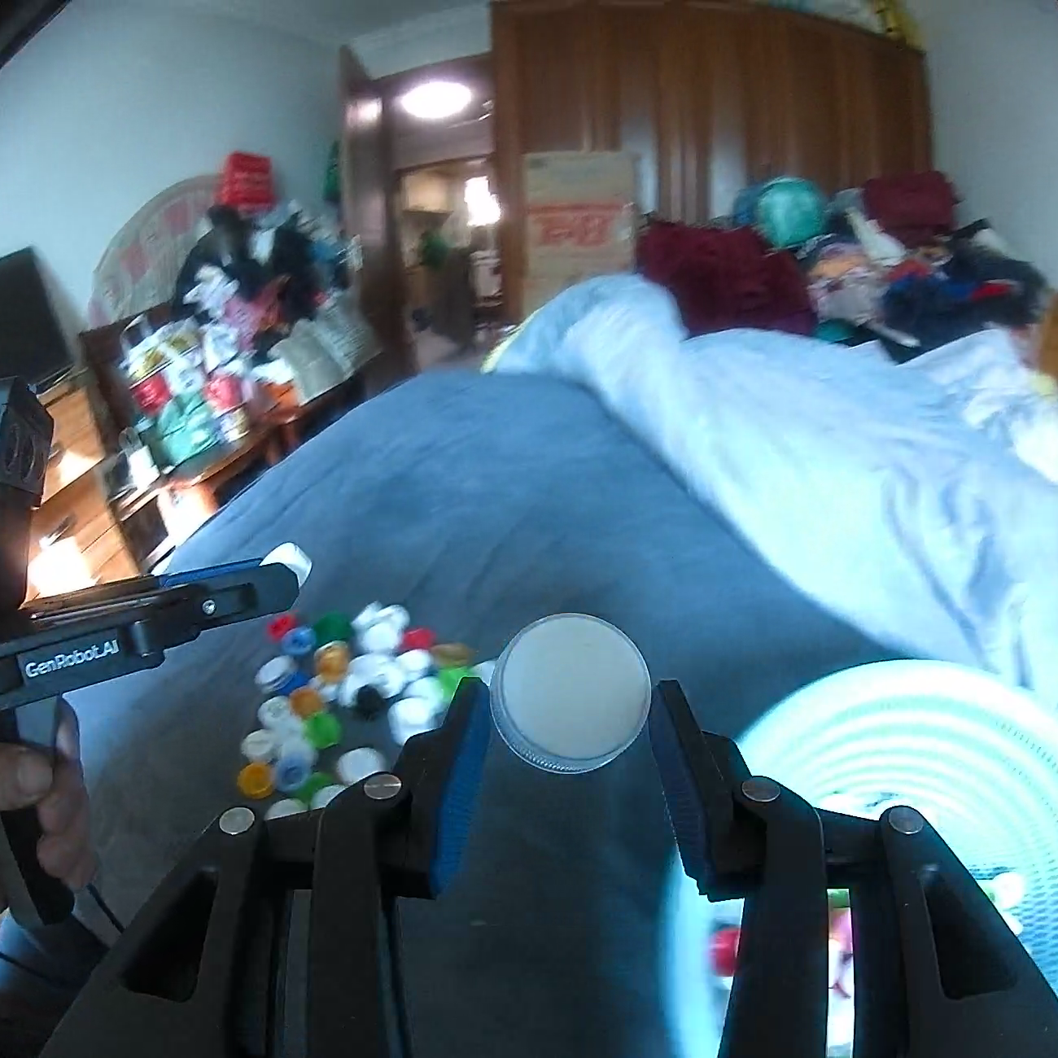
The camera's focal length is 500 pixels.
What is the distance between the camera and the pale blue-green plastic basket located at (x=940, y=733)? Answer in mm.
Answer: Approximately 285 millimetres.
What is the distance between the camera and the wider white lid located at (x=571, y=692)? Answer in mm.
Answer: Approximately 116 millimetres.
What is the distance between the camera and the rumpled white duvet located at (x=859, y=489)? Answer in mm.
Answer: Approximately 582 millimetres.
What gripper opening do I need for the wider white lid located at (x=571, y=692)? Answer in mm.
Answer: Somewhere near 40 millimetres.
